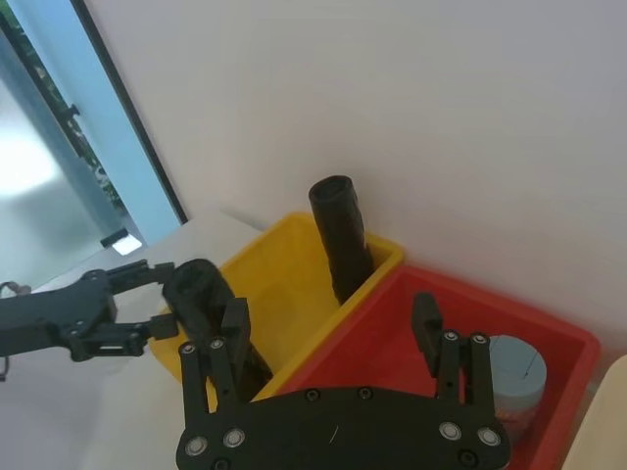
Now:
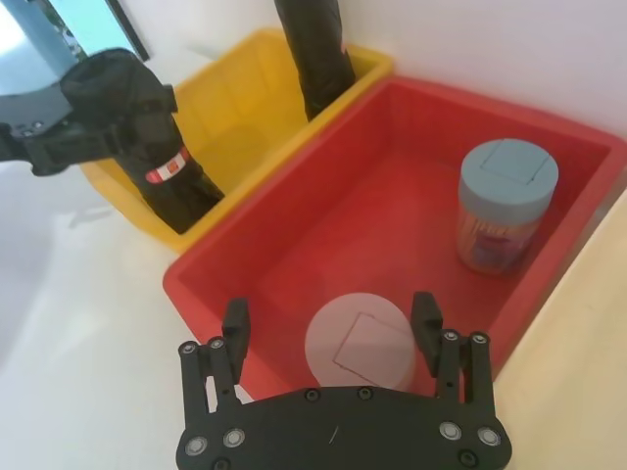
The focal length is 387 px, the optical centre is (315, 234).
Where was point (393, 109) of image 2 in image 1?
[406, 289]
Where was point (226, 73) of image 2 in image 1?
[264, 249]
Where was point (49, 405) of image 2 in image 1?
out of view
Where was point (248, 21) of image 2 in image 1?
[281, 203]
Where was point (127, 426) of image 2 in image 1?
out of view
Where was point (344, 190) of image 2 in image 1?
[368, 358]
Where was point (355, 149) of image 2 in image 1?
[377, 325]
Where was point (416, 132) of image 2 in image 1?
hidden
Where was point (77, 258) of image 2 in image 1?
[124, 416]
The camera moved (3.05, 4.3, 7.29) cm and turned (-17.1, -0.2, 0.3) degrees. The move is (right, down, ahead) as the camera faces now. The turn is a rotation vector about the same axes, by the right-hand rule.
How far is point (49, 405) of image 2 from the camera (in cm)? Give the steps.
Match in image 1: out of view, so can't triangulate
Depth ≈ 29.4 cm
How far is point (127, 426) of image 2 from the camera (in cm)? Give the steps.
Match in image 1: out of view, so can't triangulate
Depth ≈ 27.0 cm
